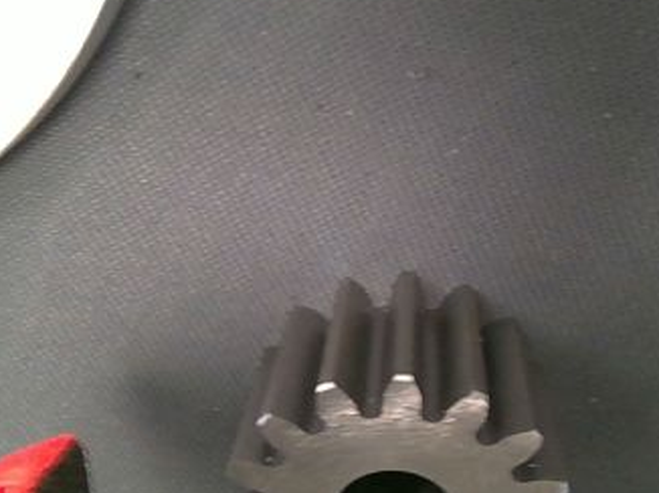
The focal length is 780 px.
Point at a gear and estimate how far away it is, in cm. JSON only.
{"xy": [389, 461], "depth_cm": 8.5}
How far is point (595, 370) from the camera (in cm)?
11.2
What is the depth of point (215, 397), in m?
0.117
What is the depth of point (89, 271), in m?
0.107
